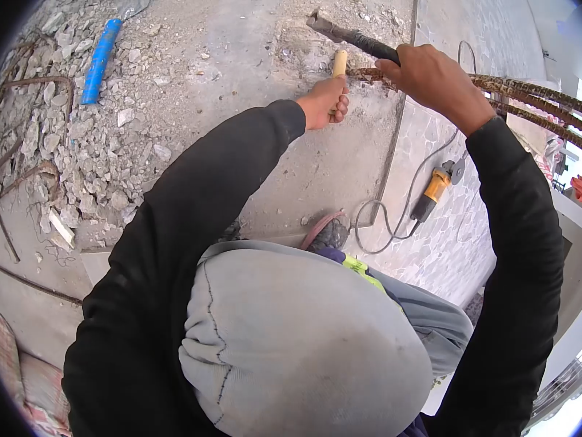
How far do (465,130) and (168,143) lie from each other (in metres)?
0.45

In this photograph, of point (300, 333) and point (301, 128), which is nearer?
point (300, 333)

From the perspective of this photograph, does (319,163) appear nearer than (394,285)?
No

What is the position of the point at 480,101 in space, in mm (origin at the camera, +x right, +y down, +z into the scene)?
(190, -121, 144)

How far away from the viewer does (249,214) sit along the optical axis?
1.657 feet

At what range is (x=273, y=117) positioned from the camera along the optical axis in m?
0.28

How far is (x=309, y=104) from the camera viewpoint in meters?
0.32

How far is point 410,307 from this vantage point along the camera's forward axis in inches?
13.06

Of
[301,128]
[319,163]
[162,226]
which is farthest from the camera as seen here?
[319,163]

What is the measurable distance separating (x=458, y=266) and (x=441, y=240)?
2.736ft

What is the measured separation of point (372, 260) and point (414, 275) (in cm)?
45.0

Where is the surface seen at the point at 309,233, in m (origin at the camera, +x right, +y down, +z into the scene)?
(0.046, 0.038, 0.560)

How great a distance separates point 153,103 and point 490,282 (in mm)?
583

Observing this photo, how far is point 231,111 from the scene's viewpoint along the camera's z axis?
0.39 metres

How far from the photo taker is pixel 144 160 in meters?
0.34

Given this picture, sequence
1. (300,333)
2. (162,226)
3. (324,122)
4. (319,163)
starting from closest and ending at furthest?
1. (300,333)
2. (162,226)
3. (324,122)
4. (319,163)

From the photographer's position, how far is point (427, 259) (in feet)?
3.29

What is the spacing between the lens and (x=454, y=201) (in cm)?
88.4

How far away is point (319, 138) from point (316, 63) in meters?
0.18

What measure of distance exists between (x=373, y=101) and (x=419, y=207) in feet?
1.42

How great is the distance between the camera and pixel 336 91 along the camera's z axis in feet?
1.13

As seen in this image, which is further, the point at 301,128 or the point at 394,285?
the point at 394,285

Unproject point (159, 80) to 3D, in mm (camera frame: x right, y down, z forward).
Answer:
(-236, -241, 291)
